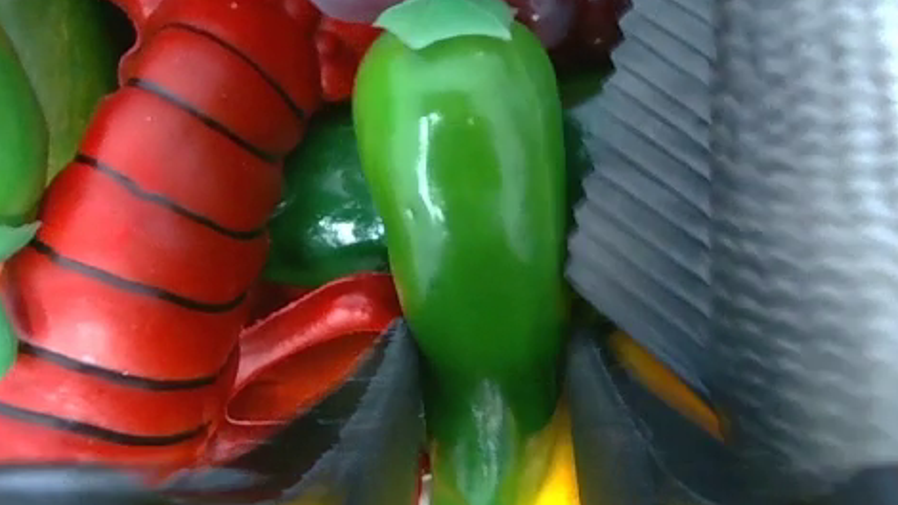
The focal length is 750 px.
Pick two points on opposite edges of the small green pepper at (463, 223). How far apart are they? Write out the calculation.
Actual span ≈ 2.9 cm
Edge pixels: (386, 235), (565, 208)
Span in pixels = √((565 − 386)² + (235 − 208)²) = 181 px
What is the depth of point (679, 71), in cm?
11.0
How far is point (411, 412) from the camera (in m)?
0.10
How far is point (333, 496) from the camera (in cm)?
6.6
